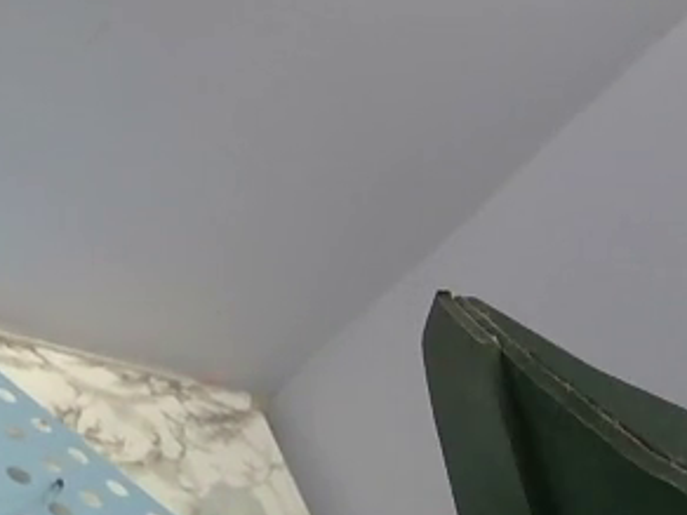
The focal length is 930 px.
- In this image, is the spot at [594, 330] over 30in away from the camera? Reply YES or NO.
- YES
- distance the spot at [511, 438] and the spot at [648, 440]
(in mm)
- 29mm
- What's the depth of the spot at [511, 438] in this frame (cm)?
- 12.0cm
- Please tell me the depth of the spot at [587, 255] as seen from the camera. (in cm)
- 102.8cm
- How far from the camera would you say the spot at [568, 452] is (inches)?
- 4.1in
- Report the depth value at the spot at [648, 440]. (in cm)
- 9.3cm
